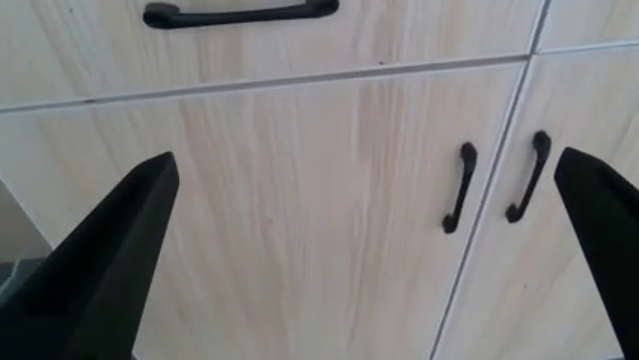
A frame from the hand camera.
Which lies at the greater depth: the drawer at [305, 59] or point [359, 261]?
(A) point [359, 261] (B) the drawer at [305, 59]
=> (A) point [359, 261]
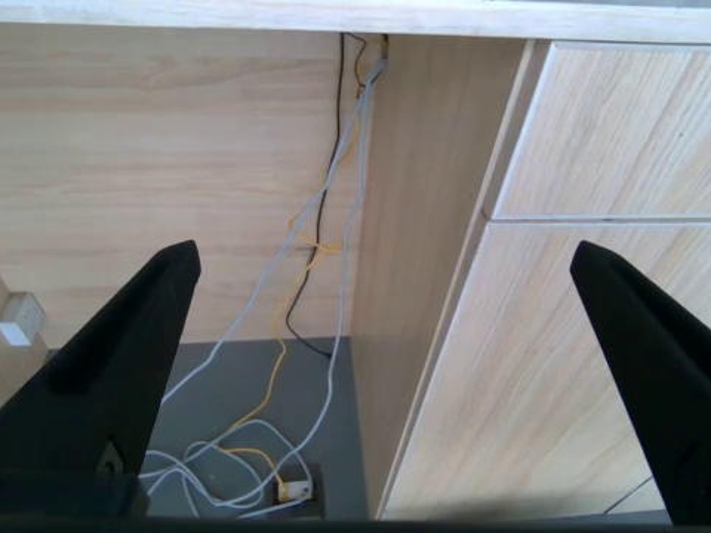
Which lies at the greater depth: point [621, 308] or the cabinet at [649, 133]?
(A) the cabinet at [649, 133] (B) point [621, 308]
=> (A) the cabinet at [649, 133]
